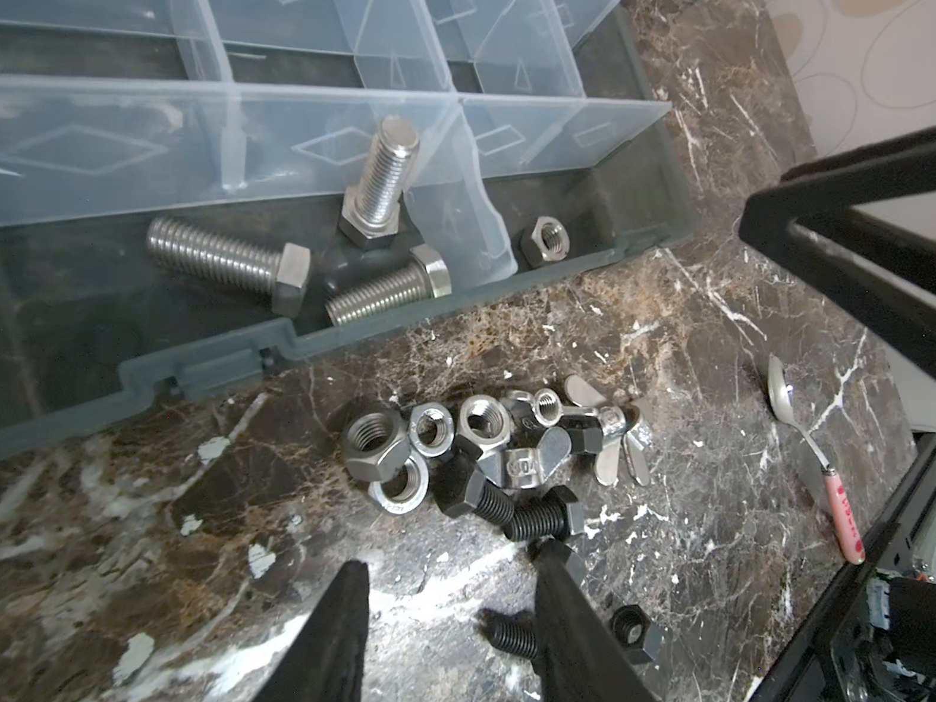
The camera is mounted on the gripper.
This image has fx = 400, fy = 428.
In this frame rotated by 180 degrees, is the black nut near (635, 631) to the left or right of the loose nuts near (440, 433)? -> left
Suppose you trimmed away the right half of the picture. Would most of the organizer box near (217, 364) remain? -> yes
From the camera, which is not to the right of the other, the black nut near (635, 631) or the loose nuts near (440, 433)? -> the loose nuts
Which way, right or left, should the robot turn its wrist to bring the organizer box near (217, 364) to the middle of the picture? -> left
